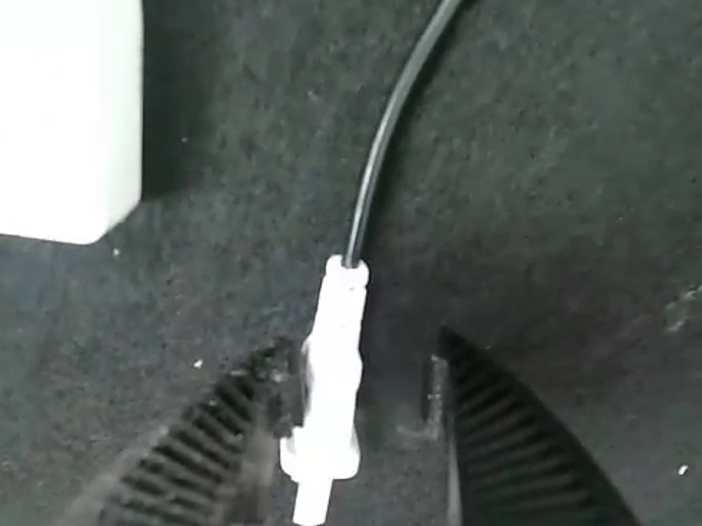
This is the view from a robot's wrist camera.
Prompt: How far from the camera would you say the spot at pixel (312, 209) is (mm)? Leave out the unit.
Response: 116

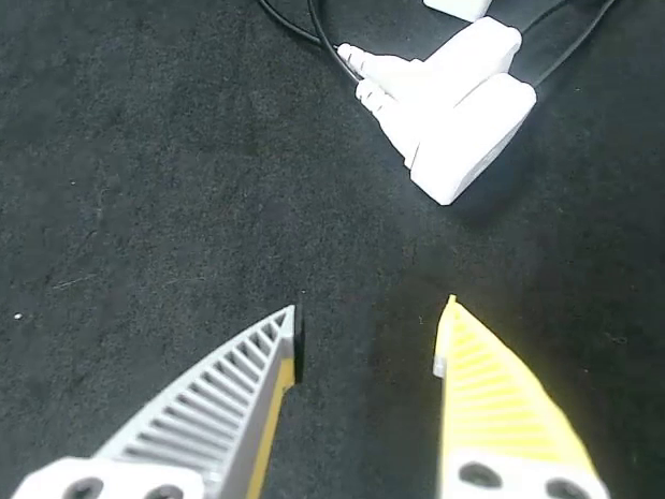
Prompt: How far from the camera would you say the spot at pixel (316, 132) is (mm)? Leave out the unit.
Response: 213

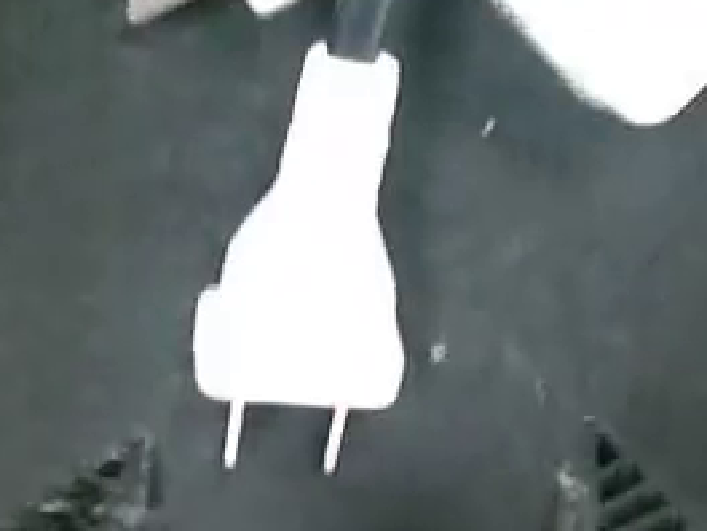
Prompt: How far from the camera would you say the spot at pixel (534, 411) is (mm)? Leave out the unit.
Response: 154

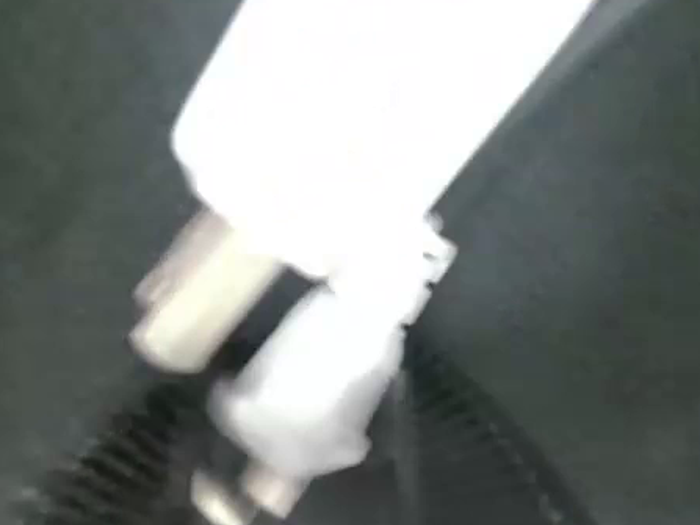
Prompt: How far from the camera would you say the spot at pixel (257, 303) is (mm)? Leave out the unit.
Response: 107

